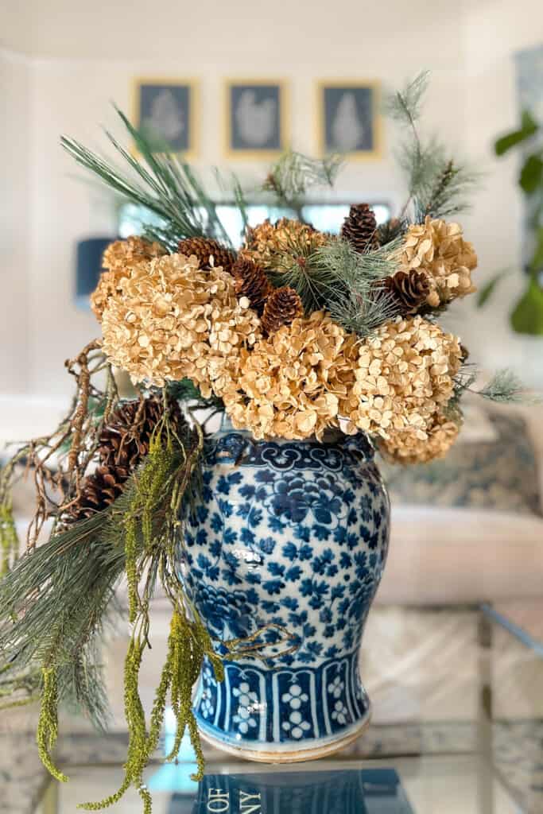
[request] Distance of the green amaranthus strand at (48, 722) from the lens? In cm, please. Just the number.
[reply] 92.3
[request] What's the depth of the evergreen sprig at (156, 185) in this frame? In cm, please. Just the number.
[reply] 110.1
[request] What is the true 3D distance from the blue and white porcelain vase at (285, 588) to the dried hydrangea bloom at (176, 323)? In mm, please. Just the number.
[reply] 285
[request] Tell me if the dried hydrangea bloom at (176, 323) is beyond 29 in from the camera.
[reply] yep
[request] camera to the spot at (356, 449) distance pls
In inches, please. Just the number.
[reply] 43.3
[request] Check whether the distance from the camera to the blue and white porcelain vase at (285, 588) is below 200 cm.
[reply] yep
